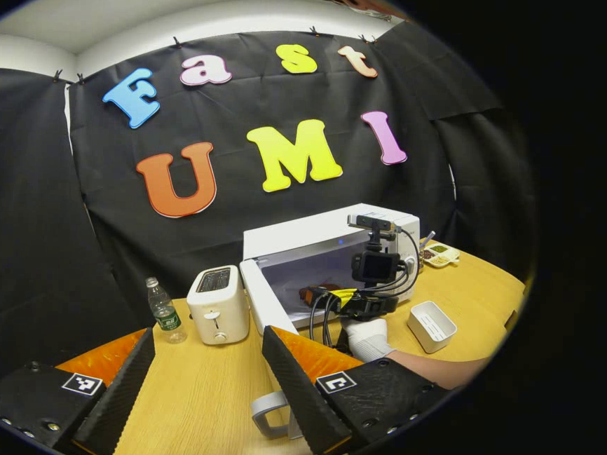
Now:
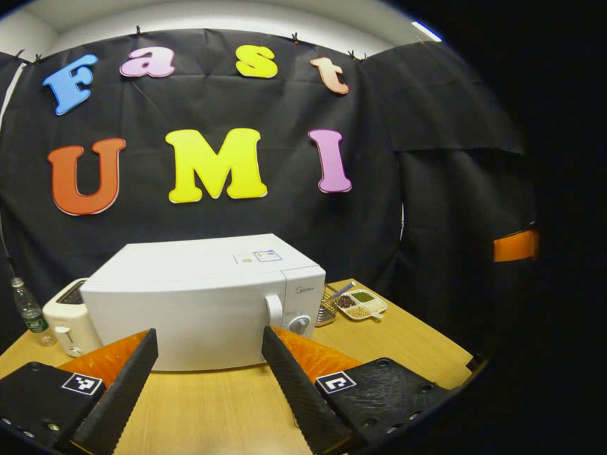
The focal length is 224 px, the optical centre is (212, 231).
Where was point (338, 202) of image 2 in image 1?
[399, 172]
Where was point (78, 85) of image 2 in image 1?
[143, 98]
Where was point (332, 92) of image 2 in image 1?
[366, 77]
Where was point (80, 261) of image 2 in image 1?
[188, 259]
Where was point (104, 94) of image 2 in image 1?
[174, 104]
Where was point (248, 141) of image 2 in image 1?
[316, 130]
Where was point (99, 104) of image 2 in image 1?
[173, 113]
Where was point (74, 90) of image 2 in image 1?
[141, 103]
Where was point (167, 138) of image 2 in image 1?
[248, 136]
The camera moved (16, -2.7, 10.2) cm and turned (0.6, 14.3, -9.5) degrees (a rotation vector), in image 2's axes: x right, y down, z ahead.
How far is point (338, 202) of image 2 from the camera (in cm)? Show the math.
Same point in image 1: (399, 172)
Lens distortion: too large to triangulate
Estimated depth ≈ 79.2 cm
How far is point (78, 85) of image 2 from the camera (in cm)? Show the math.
Same point in image 1: (143, 98)
Lens distortion: too large to triangulate
Estimated depth ≈ 57.4 cm
